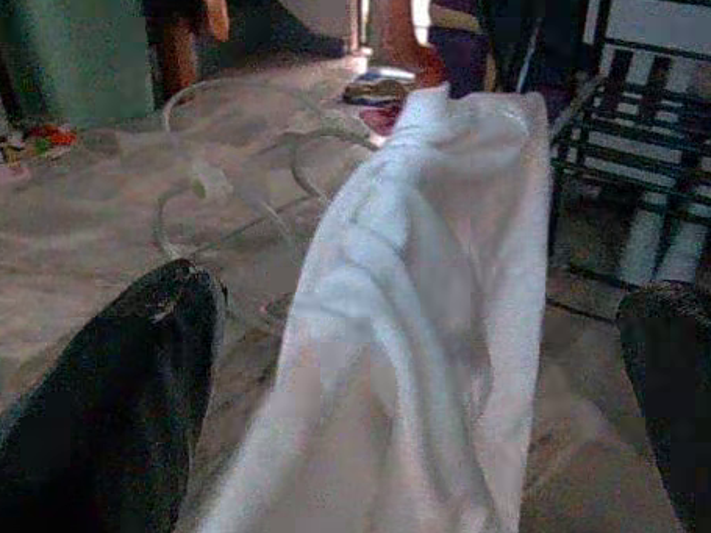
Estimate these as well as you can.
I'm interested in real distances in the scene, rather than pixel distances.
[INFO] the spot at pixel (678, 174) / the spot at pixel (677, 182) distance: 3.3 cm
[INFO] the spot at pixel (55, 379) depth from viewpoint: 6.8 cm
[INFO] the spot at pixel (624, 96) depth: 128.6 cm
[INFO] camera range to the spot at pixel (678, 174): 115.5 cm
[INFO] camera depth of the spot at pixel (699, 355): 7.7 cm
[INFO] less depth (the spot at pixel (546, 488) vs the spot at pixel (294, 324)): The spot at pixel (294, 324)
